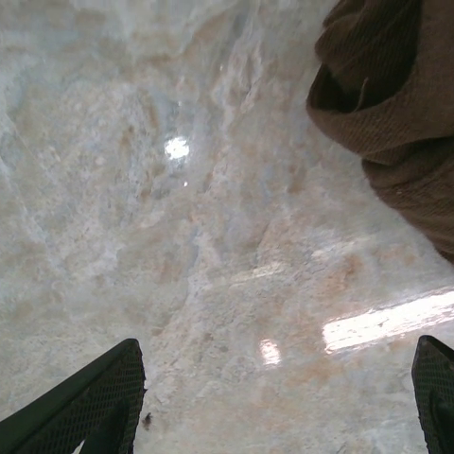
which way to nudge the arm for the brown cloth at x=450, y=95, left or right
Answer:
right
